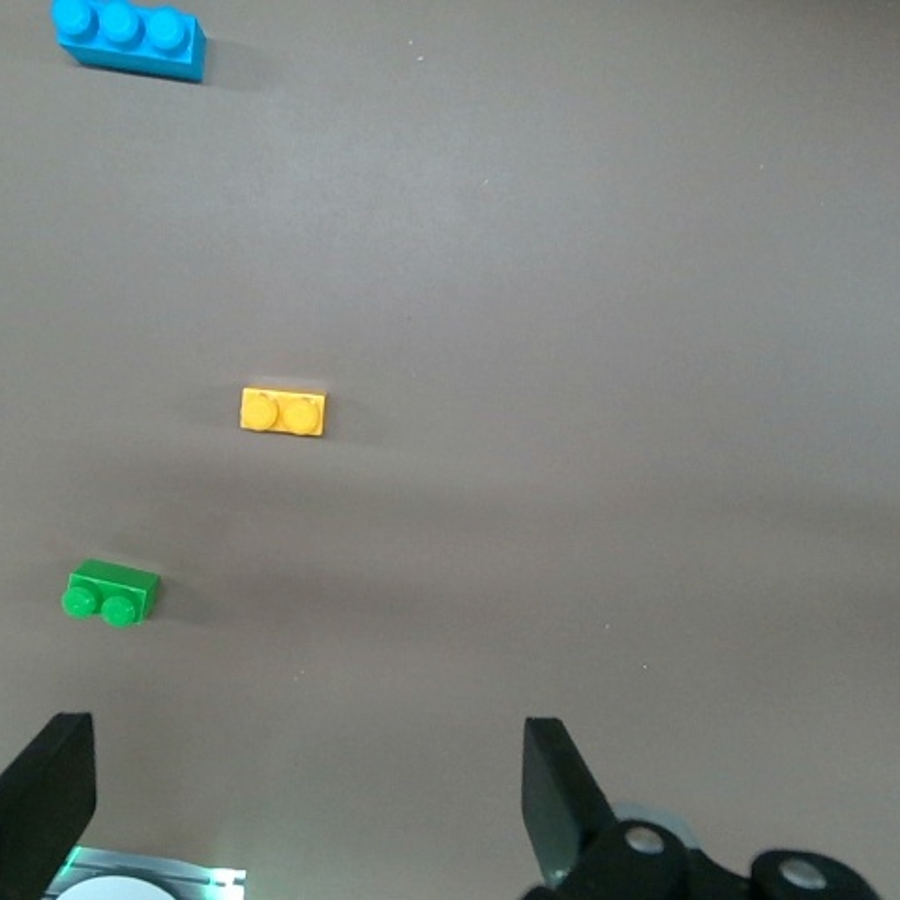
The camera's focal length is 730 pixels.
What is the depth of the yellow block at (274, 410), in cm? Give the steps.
Real size ≈ 6.0 cm
Edges: (243, 407), (323, 416)
Size in pixels = sqrt((323 - 243)^2 + (416 - 407)^2) = 81 px
Depth = focal length * real size / size in pixels = 730 * 6.0 / 81 = 54.1 cm
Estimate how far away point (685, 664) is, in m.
0.64
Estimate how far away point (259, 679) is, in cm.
63.5
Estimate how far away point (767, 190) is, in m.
0.56
